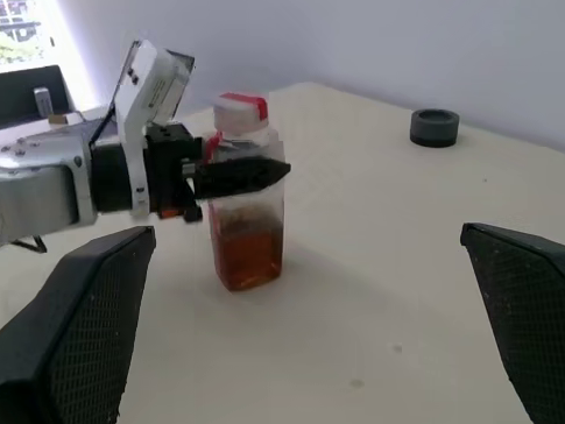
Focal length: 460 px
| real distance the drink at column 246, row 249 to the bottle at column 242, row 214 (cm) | 3.3 |
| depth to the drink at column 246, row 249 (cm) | 35.9 |
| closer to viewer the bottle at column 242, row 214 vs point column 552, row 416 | point column 552, row 416 |
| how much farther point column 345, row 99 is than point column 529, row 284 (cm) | 71.1 |
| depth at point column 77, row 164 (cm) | 28.0 |
